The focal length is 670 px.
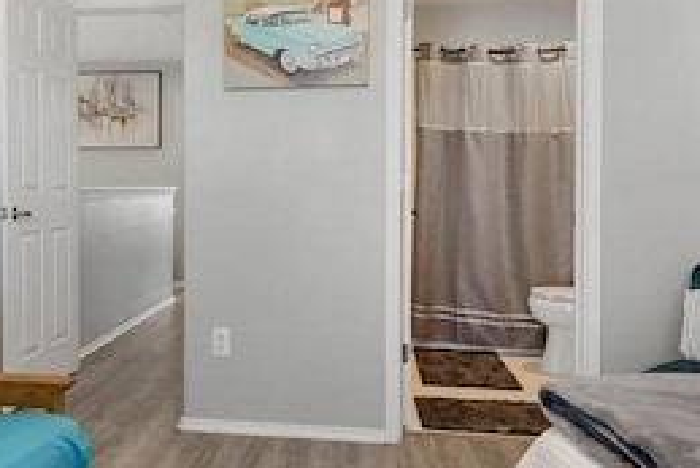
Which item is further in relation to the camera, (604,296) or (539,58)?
(539,58)

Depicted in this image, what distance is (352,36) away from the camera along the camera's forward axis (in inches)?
111

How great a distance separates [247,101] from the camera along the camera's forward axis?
288 centimetres

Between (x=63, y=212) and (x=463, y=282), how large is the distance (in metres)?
2.65

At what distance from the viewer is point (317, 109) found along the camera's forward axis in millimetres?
2877

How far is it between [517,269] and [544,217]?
1.29ft

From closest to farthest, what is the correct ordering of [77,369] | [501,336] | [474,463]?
[474,463] → [77,369] → [501,336]

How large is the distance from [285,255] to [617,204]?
136 cm

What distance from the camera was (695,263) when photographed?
9.53ft

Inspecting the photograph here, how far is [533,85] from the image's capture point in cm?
474

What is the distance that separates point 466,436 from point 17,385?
201cm

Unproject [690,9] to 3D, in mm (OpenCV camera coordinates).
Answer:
(1296, -892, 2843)

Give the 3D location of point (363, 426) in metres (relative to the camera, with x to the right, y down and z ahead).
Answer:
(0.03, 0.81, 2.95)

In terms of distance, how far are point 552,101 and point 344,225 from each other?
7.99 feet

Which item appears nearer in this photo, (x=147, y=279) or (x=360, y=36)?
(x=360, y=36)

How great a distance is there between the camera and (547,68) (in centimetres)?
474

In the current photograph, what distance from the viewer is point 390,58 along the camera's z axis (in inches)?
112

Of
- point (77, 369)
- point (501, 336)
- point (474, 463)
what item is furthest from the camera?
point (501, 336)

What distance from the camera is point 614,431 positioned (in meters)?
1.20

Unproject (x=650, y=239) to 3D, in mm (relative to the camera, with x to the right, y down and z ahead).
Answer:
(1152, 9, 2906)

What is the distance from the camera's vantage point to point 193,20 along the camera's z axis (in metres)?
2.85

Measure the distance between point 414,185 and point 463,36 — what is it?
1124 millimetres

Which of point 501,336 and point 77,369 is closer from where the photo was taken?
point 77,369
